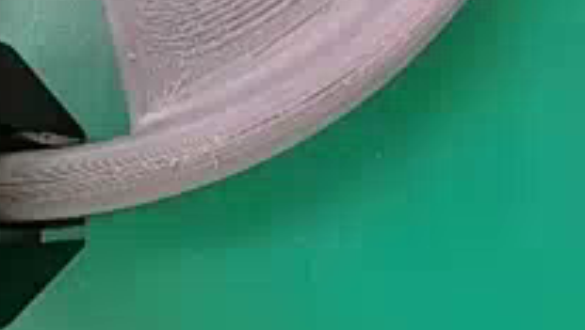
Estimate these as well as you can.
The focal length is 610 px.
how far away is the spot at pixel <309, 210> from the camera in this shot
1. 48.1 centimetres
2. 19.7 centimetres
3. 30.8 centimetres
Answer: 2. 19.7 centimetres
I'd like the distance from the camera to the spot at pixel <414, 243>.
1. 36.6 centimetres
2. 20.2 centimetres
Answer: 2. 20.2 centimetres
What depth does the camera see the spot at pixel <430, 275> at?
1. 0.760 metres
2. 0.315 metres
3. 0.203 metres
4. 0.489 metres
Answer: 3. 0.203 metres
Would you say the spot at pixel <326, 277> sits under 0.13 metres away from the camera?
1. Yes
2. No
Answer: 2. No
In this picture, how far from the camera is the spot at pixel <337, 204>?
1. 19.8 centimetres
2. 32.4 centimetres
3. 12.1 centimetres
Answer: 1. 19.8 centimetres
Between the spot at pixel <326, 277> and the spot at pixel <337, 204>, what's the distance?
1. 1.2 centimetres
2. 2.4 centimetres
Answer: 2. 2.4 centimetres
